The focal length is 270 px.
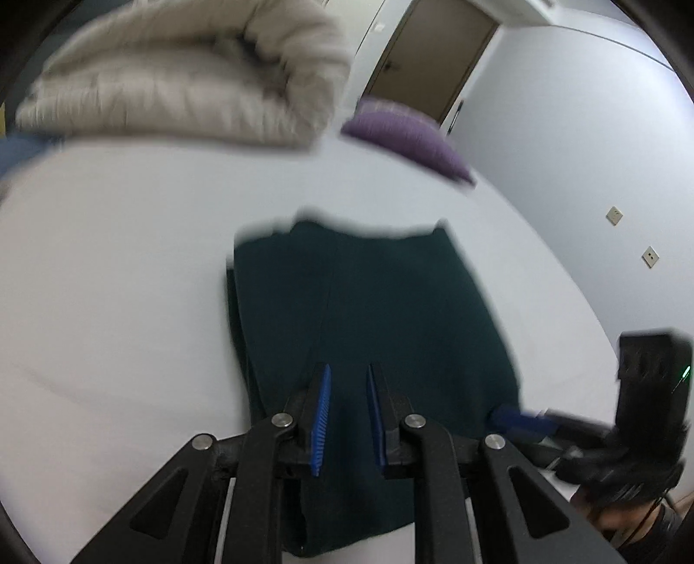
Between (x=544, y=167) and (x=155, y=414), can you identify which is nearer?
(x=155, y=414)

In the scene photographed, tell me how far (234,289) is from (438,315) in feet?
0.553

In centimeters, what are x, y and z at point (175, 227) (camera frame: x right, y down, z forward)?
(-16.9, -7.2, 21.6)

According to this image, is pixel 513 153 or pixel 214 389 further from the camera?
pixel 513 153

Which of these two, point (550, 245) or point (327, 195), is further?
point (550, 245)

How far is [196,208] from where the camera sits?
243 millimetres

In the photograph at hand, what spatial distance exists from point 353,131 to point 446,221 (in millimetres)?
385

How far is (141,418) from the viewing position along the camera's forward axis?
11.2 cm

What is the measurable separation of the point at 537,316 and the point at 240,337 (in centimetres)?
44.3

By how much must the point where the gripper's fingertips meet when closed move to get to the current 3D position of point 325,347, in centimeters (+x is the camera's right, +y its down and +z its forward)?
(-1.4, -0.4, 4.1)

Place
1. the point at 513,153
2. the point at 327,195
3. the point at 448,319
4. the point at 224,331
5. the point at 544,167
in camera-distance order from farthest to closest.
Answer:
the point at 513,153 → the point at 544,167 → the point at 327,195 → the point at 448,319 → the point at 224,331

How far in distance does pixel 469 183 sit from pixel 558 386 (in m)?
0.626

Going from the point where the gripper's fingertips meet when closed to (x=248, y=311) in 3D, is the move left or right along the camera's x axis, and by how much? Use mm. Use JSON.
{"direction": "left", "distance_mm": 67}

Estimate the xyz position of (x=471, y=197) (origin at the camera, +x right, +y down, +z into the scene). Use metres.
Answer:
(0.356, -0.298, 0.667)

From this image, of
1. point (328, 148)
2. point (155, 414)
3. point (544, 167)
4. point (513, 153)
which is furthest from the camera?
point (513, 153)

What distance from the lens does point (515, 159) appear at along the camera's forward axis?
148.8 cm

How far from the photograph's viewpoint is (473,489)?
0.057 metres

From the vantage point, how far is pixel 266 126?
0.355m

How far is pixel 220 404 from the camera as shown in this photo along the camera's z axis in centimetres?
14.1

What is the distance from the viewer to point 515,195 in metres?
1.524

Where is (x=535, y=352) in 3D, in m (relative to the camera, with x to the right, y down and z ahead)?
(0.264, 0.073, 0.301)

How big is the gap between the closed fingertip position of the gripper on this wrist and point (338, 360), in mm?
39

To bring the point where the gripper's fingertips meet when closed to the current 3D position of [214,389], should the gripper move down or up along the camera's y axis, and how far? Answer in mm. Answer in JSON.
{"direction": "down", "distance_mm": 21}

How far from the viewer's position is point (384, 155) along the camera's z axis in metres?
0.607

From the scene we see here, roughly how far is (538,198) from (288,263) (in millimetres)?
1866

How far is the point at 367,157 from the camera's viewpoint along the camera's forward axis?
0.543 m

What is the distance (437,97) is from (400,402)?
2.893 meters
